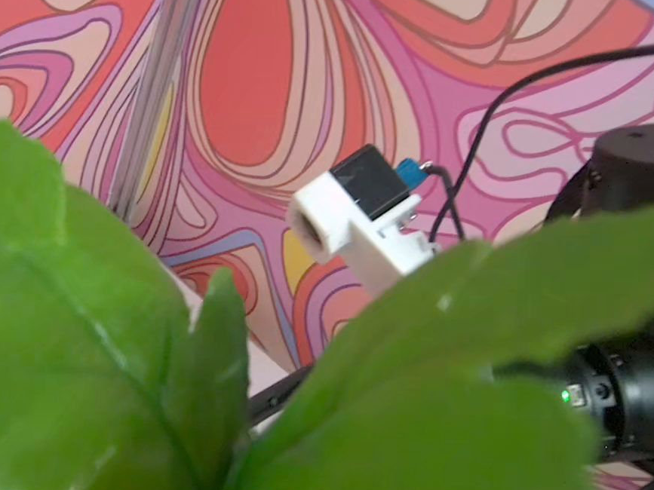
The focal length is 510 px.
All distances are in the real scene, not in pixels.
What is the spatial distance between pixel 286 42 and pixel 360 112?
133mm

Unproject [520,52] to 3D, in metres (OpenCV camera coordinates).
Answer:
(0.182, -0.179, 0.599)

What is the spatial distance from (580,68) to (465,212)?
162 millimetres

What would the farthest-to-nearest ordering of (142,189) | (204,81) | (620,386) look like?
(142,189)
(204,81)
(620,386)

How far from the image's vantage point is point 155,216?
846 mm

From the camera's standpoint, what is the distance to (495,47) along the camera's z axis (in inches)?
23.87

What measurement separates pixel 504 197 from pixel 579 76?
0.404 ft

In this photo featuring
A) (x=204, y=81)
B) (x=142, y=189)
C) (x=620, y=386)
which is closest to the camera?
(x=620, y=386)

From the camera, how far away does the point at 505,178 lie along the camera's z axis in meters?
0.628

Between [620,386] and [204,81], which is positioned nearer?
[620,386]

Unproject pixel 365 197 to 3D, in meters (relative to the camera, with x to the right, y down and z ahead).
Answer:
(0.014, -0.019, 0.239)

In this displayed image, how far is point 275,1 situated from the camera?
26.92 inches

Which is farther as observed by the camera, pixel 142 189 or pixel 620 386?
pixel 142 189

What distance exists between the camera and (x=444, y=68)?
62.9 centimetres

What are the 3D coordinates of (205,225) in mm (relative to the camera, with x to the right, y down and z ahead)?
(-198, -29, 807)

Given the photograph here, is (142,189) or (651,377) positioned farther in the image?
(142,189)

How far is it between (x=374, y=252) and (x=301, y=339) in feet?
1.845

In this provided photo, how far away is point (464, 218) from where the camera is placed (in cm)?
65.3

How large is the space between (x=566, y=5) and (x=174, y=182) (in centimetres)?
53.2

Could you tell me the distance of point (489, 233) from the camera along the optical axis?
647 millimetres

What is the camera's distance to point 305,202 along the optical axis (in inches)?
9.40

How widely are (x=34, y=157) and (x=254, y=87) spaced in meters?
0.691

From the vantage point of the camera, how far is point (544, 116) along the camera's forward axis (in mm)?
604
